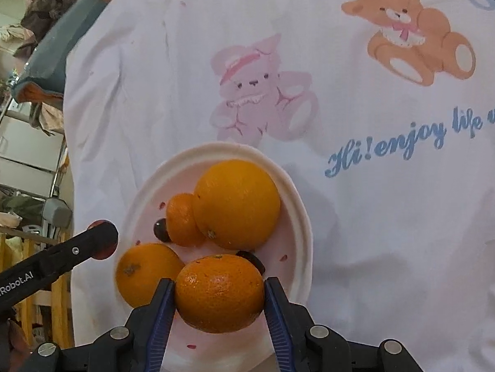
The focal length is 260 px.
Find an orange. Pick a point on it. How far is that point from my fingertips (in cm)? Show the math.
Where the fingertips would meet: at (221, 290), depth ≈ 12.9 cm
Orange: at (219, 291), depth ≈ 10.3 cm
Forward = object depth − fingertip depth = 10.3 − 12.9 = -2.6 cm
Right of the fingertips ≈ -0.1 cm
Down from the fingertips ≈ -0.7 cm
Total distance = √(forward² + right² + down²) = √((-2.6)² + (-0.1)² + (-0.7)²) = 2.7 cm
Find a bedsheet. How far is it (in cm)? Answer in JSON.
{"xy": [397, 78], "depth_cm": 13.2}
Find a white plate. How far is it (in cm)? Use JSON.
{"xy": [200, 356], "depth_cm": 18.6}
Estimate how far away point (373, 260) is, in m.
0.13
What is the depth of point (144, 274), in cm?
19.2
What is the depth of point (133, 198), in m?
0.28
